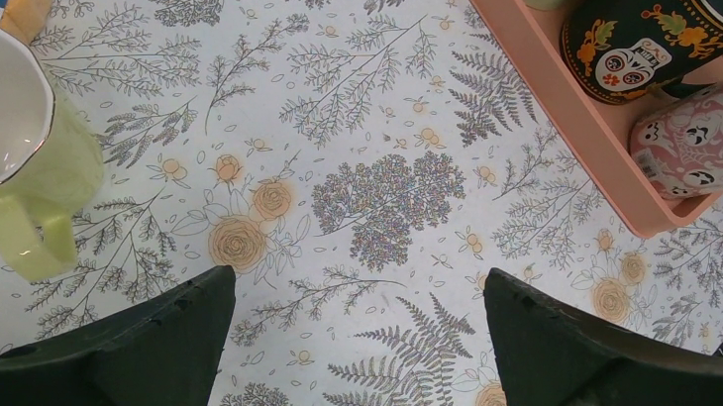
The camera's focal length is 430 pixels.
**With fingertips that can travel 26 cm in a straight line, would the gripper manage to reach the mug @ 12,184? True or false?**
true

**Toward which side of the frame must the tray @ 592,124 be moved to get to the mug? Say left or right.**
left

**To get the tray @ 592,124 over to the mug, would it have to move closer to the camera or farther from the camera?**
closer

